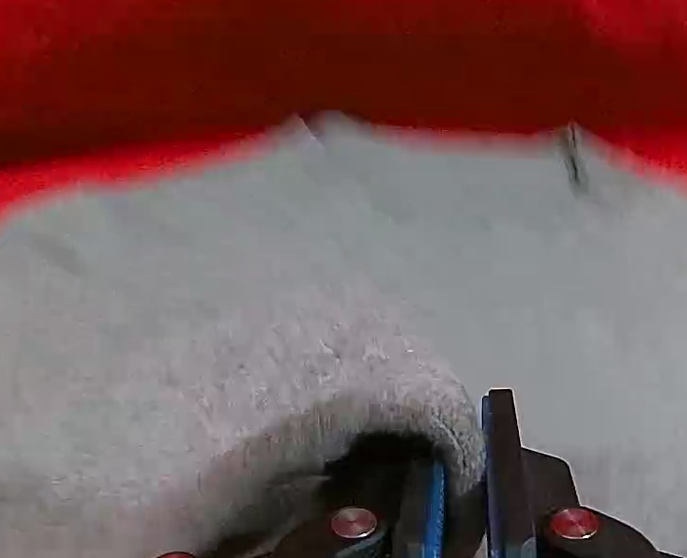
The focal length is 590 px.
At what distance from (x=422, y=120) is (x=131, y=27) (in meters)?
0.127

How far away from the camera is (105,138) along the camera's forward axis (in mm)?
230

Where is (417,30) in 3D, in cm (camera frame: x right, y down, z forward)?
(2.5, -9.1, 20.1)

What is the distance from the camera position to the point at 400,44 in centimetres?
20.7

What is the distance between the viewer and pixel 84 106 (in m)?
0.210

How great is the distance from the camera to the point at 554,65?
22.1cm

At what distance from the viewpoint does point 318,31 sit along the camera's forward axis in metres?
0.198

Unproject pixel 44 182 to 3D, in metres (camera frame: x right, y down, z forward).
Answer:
(-0.132, -0.039, 0.228)

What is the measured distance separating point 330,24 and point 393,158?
0.223ft

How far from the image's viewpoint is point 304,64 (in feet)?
0.697

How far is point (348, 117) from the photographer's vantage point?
24.0 centimetres

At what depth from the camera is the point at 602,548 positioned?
68 mm

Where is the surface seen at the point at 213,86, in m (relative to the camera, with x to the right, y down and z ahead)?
(-0.053, -0.073, 0.216)

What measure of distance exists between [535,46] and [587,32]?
22mm

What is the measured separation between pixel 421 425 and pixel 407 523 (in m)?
0.022

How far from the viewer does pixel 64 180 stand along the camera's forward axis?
0.755ft

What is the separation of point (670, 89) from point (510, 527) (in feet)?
0.787
